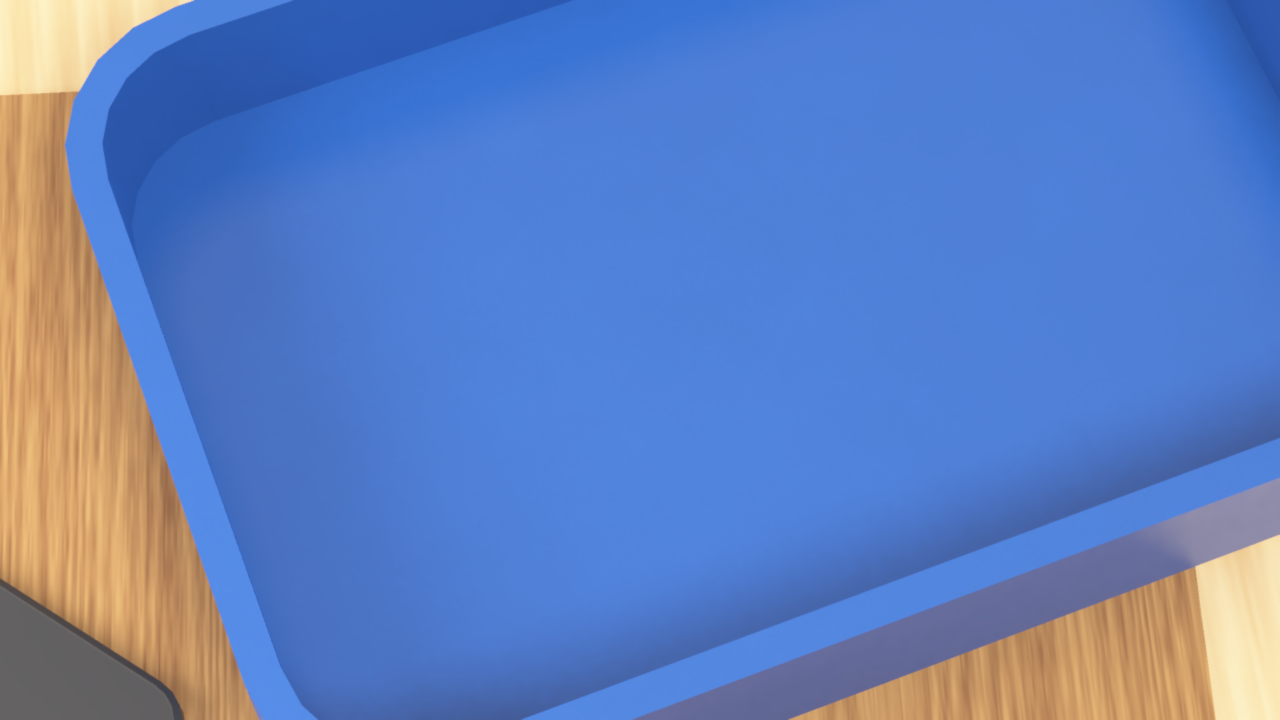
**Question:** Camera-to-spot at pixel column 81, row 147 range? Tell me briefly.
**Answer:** 625 millimetres.

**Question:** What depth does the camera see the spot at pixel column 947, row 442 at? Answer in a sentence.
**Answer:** The camera is 641 millimetres from the spot at pixel column 947, row 442.

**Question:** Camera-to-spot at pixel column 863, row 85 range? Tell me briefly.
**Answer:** Depth: 674 millimetres.

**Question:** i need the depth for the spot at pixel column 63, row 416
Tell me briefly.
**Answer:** It's about 647 millimetres away.

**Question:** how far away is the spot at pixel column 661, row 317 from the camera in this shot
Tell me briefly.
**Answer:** About 652 millimetres from the camera.

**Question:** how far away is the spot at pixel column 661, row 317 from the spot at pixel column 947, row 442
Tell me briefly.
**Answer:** I'd say 67 millimetres.

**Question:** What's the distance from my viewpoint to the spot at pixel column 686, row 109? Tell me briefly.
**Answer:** It's 672 millimetres away.

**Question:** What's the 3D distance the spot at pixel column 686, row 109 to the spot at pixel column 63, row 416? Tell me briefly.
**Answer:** Just about 151 millimetres.

